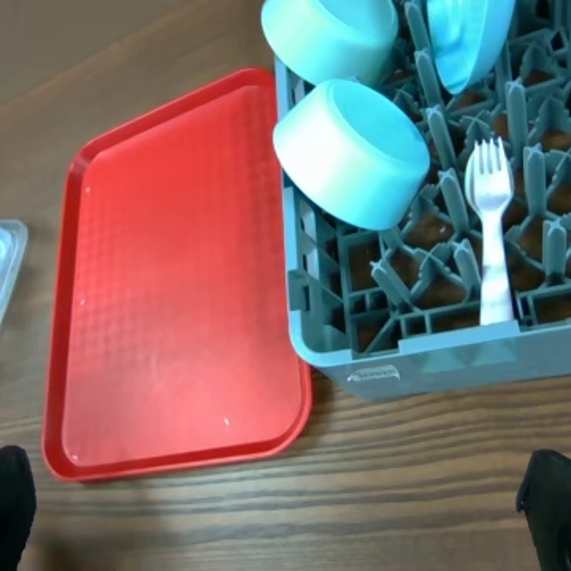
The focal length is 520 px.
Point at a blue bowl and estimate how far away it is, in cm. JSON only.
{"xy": [351, 130], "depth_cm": 33.0}
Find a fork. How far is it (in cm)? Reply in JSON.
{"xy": [494, 222], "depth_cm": 35.5}
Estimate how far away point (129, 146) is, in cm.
62.5
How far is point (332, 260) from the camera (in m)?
0.406
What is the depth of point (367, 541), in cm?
36.7
